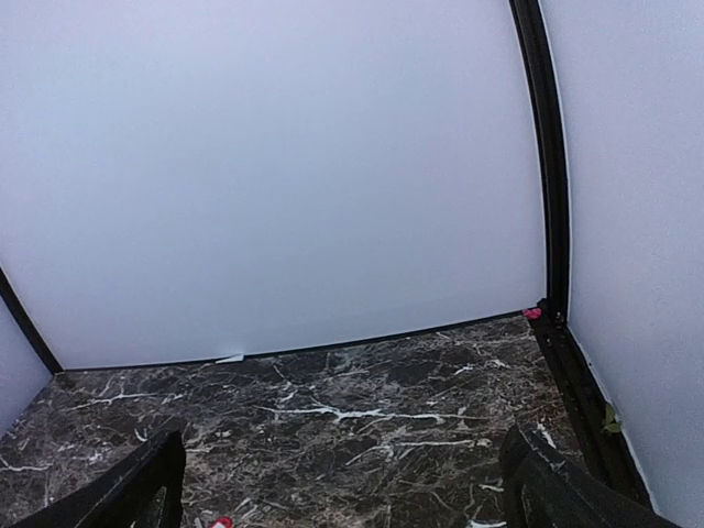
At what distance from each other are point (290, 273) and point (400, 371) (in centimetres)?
22.5

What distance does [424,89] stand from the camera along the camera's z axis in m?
0.442

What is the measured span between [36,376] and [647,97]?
128.2 cm

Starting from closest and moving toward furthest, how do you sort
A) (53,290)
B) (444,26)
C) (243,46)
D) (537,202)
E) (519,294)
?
(444,26) < (243,46) < (537,202) < (519,294) < (53,290)

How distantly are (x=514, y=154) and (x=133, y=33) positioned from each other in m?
0.584

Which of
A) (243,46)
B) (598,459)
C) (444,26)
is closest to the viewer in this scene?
(598,459)

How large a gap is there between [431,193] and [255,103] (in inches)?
10.68

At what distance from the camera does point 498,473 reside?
0.326 metres

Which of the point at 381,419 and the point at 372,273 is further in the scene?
the point at 372,273

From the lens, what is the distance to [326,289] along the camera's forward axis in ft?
1.946

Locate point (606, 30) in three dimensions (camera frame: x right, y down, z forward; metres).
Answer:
(0.240, -0.212, 0.236)

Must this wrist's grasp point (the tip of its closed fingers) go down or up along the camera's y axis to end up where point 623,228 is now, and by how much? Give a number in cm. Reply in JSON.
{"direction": "up", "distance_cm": 9.0}

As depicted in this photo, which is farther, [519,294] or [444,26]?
[519,294]

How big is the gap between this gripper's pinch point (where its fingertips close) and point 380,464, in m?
0.340

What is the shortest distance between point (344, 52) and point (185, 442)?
1.926ft

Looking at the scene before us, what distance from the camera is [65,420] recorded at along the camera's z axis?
0.591 metres

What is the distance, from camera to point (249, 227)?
1.838ft

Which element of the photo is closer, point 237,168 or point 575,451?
point 575,451

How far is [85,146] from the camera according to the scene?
52.8 cm

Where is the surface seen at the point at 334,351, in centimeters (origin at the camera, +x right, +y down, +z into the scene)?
(-1.1, 13.9, 59.8)

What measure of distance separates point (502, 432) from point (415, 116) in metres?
0.401

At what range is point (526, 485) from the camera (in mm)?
78

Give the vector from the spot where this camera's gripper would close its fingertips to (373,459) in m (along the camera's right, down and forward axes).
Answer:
(0.036, 0.171, 0.300)

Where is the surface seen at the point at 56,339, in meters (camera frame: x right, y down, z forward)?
(-0.734, 0.191, 0.770)

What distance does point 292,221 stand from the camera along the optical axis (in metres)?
0.548

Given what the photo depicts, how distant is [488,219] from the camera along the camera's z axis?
509mm

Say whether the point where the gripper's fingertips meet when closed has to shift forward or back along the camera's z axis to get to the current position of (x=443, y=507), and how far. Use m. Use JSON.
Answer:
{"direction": "forward", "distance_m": 0.219}
